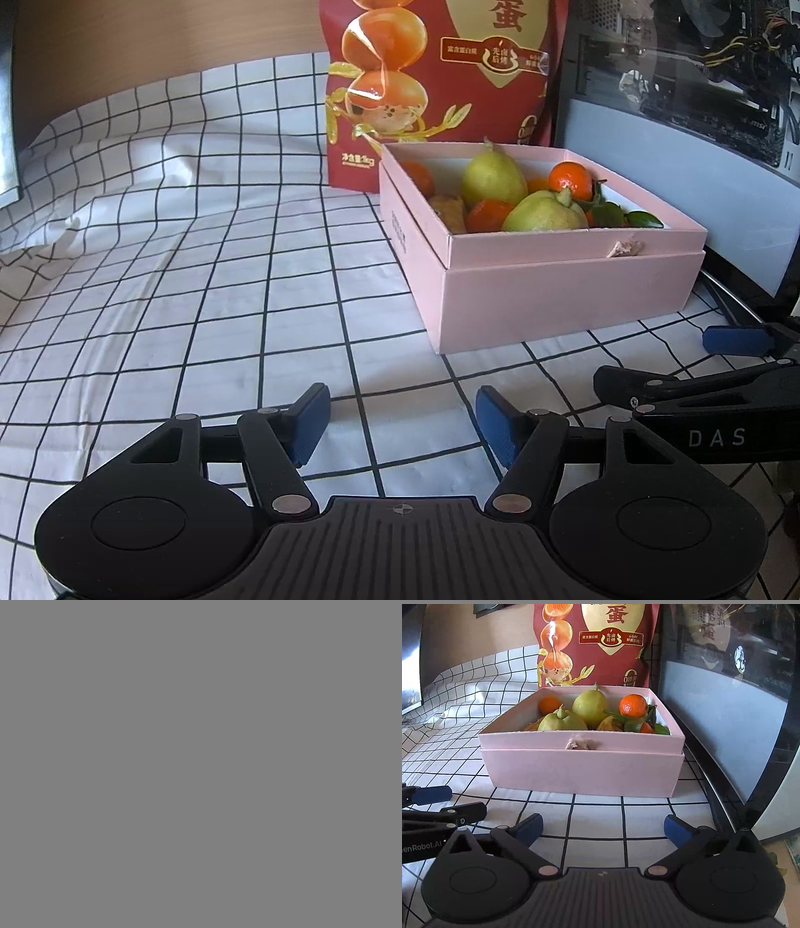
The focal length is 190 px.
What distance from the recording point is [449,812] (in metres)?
0.102

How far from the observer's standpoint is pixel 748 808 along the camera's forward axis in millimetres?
100

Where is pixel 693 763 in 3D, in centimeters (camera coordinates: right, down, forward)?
(11.9, -1.2, 22.6)

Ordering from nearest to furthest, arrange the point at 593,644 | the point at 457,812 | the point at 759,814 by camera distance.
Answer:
the point at 759,814 < the point at 457,812 < the point at 593,644

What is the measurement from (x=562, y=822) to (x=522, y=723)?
0.506 feet

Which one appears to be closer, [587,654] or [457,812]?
[457,812]

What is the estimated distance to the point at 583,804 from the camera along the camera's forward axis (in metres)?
0.172

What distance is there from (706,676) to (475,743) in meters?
0.370

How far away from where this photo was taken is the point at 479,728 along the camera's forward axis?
33.2 cm

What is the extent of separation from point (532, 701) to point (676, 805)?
0.248 metres

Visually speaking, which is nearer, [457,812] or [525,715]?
[457,812]

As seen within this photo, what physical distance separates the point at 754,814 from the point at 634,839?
0.309ft

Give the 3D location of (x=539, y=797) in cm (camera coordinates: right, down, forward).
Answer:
(-6.4, 2.5, 17.8)

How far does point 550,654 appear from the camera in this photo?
0.310 meters

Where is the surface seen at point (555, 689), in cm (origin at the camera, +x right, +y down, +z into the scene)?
(-8.5, -14.7, 29.9)

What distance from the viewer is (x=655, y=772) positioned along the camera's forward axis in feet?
0.523

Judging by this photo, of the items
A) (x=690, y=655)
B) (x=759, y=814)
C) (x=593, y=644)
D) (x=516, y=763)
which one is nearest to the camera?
(x=759, y=814)

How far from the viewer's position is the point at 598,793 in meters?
0.180

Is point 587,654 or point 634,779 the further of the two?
point 587,654

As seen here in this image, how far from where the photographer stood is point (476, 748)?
0.853ft

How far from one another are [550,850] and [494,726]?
5.59 inches

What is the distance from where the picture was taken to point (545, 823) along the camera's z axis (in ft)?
0.501

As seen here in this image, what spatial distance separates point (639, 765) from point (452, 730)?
46.4cm
